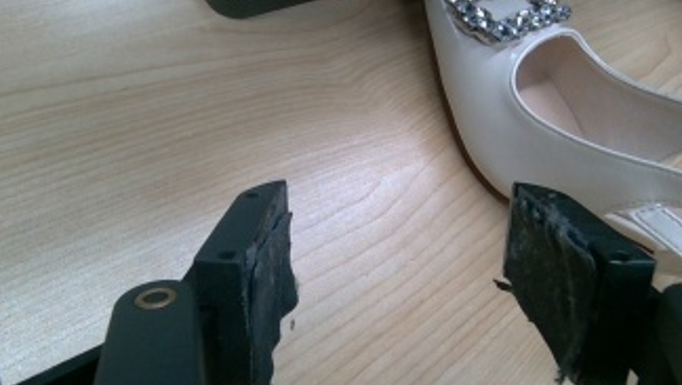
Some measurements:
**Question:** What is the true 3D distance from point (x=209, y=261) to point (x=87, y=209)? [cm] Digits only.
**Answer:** 10.1

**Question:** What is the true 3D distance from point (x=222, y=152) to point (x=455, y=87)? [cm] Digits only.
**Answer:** 10.9

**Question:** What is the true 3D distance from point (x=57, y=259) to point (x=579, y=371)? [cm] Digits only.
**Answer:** 14.6

